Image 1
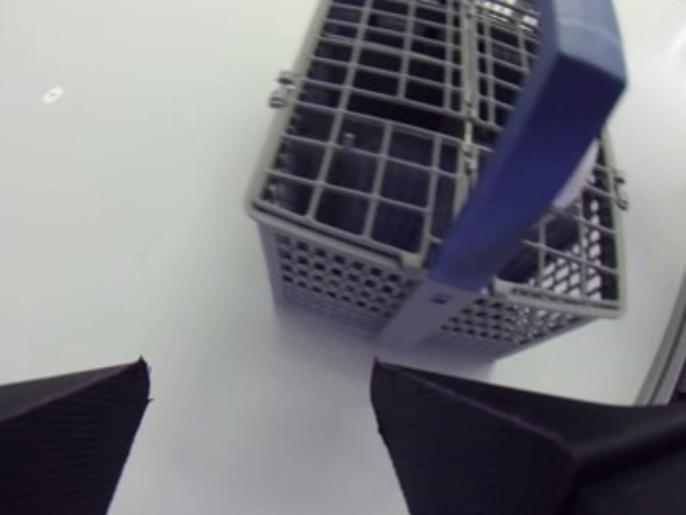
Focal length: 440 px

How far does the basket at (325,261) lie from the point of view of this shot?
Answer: about 16.9 centimeters
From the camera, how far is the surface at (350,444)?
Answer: about 23.0 centimeters
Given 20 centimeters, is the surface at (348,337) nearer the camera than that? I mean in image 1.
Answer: no
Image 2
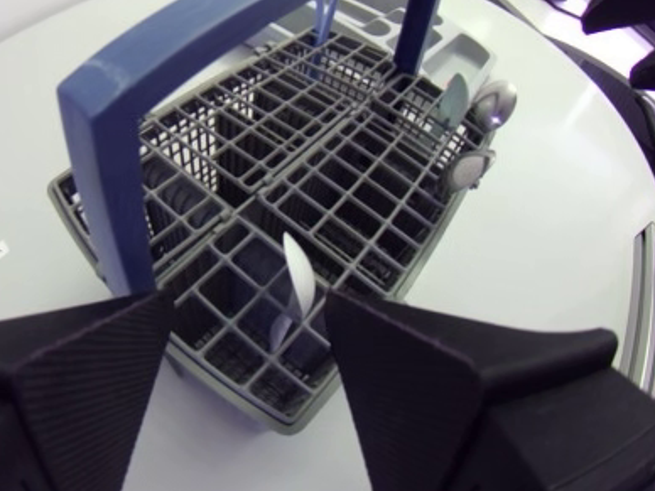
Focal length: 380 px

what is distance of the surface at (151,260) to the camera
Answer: about 9.8 centimeters
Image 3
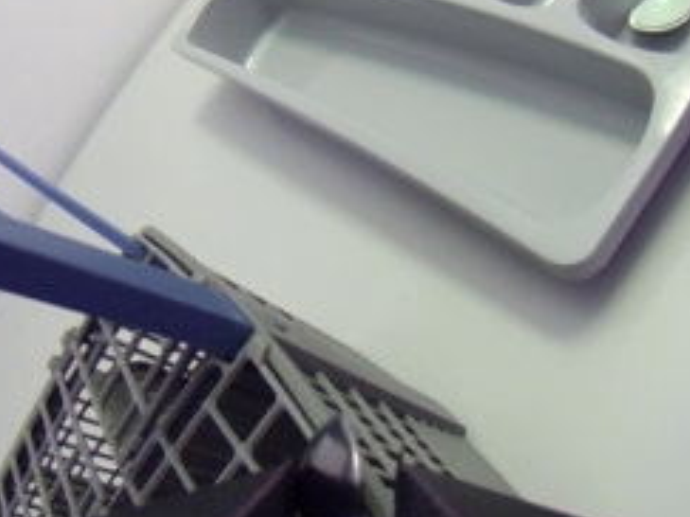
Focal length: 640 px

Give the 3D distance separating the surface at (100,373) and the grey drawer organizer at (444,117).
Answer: about 20.8 centimeters
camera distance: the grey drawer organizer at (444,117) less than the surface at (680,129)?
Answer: no
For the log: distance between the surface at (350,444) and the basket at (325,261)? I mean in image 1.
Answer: about 12.0 centimeters
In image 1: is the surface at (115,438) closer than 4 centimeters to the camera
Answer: no
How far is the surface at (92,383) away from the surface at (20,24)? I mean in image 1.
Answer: about 49.3 centimeters
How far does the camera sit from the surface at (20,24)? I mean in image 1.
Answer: about 34.2 centimeters
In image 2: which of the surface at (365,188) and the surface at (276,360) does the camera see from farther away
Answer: the surface at (365,188)
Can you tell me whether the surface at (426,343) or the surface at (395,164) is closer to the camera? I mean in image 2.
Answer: the surface at (426,343)
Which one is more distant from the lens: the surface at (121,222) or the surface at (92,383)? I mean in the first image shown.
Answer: the surface at (121,222)
